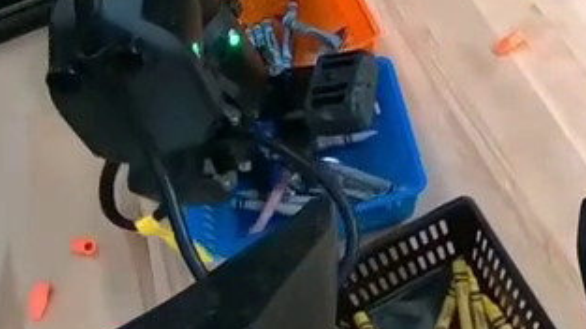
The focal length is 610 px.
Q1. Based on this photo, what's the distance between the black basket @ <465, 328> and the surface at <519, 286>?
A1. 5.1 cm

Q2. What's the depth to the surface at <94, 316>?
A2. 45.7 cm

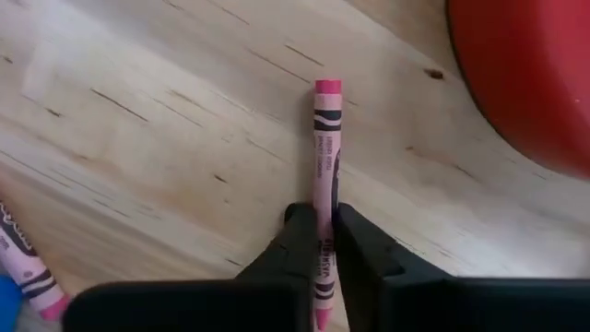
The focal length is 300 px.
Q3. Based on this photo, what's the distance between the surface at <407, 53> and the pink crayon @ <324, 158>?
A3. 3.7 cm

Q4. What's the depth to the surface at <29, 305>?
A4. 9.6 cm

